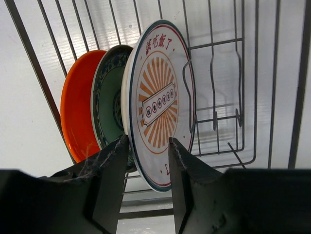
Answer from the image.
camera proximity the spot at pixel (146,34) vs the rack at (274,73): The spot at pixel (146,34).
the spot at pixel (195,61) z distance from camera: 0.279 metres.
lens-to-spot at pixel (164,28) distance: 0.196 metres.
